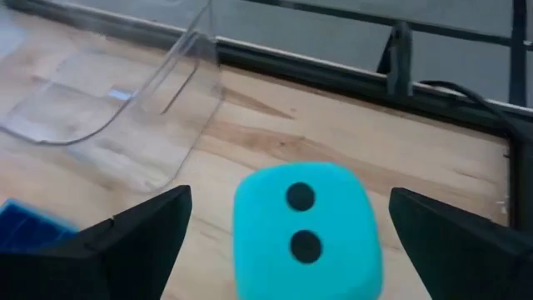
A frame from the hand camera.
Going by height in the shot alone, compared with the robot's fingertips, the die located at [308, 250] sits lower.
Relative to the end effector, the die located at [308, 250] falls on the right.
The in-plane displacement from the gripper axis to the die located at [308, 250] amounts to 11 millimeters right and 41 millimeters down.
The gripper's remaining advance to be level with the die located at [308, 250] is 17 millimeters.
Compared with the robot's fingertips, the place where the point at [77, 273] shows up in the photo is lower.
